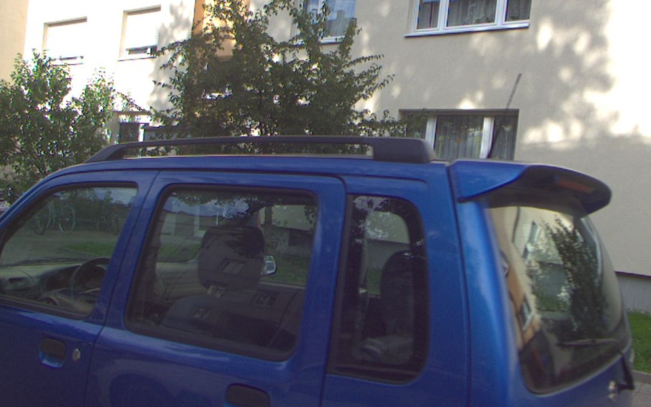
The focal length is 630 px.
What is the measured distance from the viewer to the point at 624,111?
10.0 m

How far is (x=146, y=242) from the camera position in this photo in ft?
6.72

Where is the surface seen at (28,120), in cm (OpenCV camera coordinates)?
(-739, -199, 1605)

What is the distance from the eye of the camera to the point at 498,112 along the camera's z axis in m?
11.5

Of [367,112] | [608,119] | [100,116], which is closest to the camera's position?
[608,119]

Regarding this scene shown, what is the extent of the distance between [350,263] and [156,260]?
709 millimetres

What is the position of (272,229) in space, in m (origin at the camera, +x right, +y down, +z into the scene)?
(-0.18, 0.08, 2.12)

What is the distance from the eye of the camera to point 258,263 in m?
2.30

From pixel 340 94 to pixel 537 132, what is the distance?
12.5 ft

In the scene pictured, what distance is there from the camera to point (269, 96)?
30.8 feet

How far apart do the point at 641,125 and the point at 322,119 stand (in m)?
4.99

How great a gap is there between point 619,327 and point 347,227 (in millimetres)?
1139

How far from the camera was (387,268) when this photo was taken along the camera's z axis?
5.84ft

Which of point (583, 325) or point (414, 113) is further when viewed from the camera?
point (414, 113)

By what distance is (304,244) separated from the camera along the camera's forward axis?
6.05ft

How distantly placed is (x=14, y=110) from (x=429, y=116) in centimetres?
1070

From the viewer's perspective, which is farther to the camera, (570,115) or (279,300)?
(570,115)

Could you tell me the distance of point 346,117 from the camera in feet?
33.4

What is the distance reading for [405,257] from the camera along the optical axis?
178cm

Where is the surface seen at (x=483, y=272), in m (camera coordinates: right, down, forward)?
(0.37, 0.16, 1.47)

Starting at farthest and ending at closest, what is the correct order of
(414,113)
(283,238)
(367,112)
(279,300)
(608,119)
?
1. (367,112)
2. (414,113)
3. (608,119)
4. (279,300)
5. (283,238)

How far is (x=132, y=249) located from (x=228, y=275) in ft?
1.11
